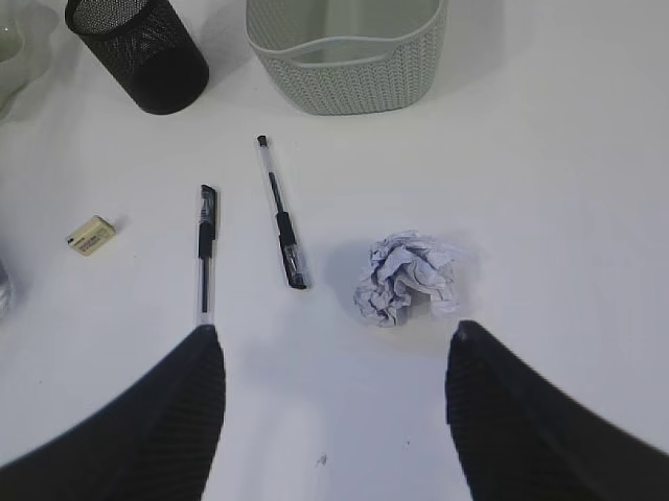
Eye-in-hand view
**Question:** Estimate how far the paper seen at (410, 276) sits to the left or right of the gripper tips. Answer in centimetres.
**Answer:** Right: 5.4 centimetres.

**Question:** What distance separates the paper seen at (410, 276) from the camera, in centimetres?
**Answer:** Roughly 33.1 centimetres.

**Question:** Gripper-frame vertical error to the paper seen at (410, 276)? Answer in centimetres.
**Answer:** Down: 9.1 centimetres.

